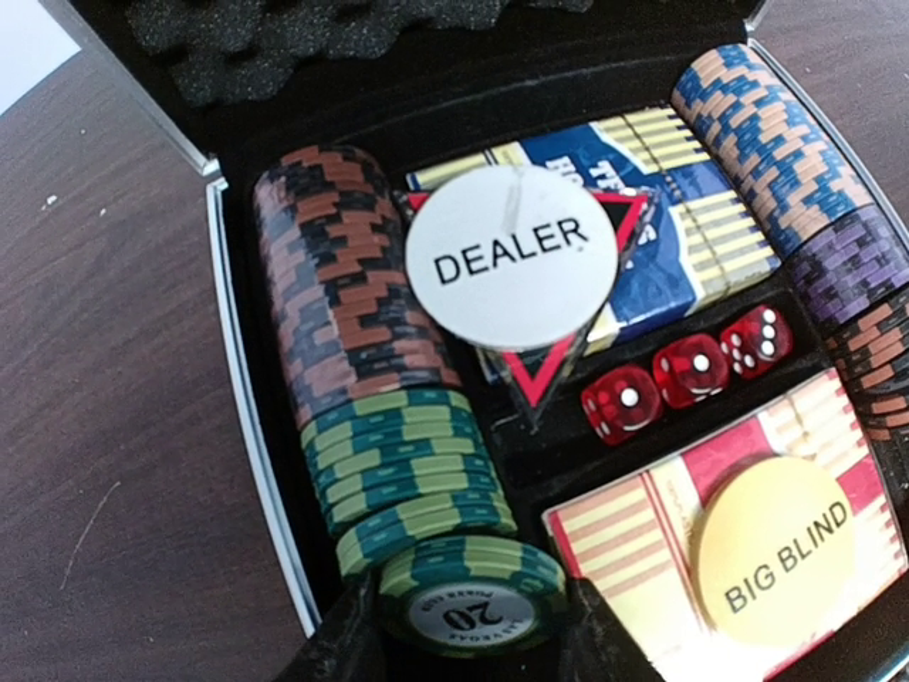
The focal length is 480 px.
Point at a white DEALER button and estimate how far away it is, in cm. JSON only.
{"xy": [513, 252], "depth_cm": 10.3}
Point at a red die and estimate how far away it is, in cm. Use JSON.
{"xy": [689, 368], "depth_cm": 11.4}
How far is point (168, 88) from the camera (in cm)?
9.5
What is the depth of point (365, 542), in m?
0.084
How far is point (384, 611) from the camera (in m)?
0.085
